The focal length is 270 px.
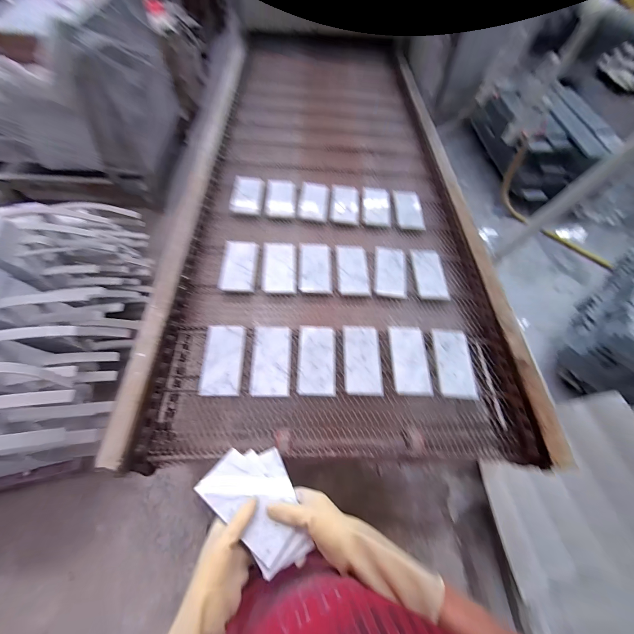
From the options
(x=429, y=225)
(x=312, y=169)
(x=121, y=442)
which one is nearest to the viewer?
(x=121, y=442)

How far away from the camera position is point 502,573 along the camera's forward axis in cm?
109.0

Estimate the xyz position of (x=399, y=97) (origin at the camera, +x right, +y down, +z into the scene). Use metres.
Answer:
(0.394, -1.041, 1.272)

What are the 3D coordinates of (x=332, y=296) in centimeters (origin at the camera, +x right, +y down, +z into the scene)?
(4.1, -5.2, 69.1)

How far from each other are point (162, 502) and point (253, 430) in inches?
36.20

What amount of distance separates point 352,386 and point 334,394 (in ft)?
0.144

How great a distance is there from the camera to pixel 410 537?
1087 mm

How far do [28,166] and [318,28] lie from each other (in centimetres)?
201.8

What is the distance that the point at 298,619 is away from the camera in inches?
10.87

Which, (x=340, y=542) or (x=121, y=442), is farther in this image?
(x=121, y=442)

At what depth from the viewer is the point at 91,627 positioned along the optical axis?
94.1cm

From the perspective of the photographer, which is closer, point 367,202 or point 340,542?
point 340,542

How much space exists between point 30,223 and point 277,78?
1.242m

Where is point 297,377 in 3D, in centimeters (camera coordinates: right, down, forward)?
(-4.1, 13.2, 58.0)

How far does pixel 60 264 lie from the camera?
1079 mm

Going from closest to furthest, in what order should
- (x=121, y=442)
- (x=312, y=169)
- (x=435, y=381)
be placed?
(x=121, y=442) < (x=435, y=381) < (x=312, y=169)

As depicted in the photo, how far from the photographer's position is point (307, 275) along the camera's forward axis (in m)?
0.702

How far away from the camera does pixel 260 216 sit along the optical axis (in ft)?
2.637

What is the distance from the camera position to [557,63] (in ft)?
5.598

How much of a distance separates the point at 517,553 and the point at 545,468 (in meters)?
0.769

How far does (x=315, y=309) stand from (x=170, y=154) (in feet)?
7.709

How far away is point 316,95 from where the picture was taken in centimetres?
124.9

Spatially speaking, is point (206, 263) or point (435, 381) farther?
point (206, 263)
